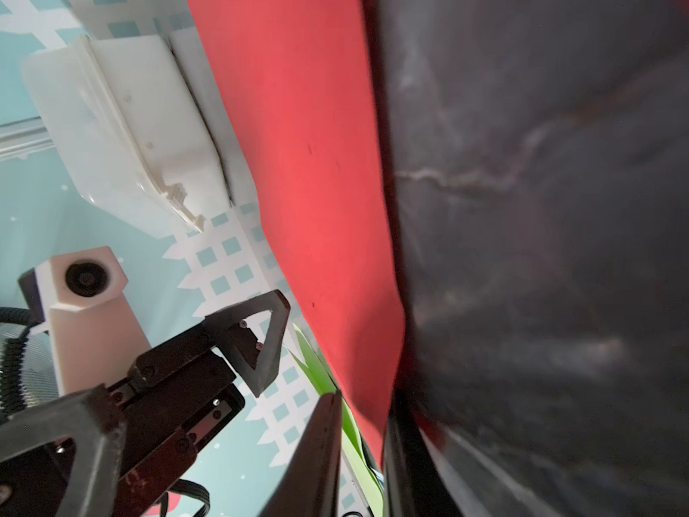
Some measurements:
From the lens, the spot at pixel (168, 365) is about 19.7 centimeters away.
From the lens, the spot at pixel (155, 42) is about 30.8 centimeters away.
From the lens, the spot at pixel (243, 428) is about 64.3 centimeters away.
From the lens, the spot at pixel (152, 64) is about 30.4 centimeters away.
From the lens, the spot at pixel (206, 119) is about 31.7 centimeters away.
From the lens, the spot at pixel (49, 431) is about 11.3 centimeters away.
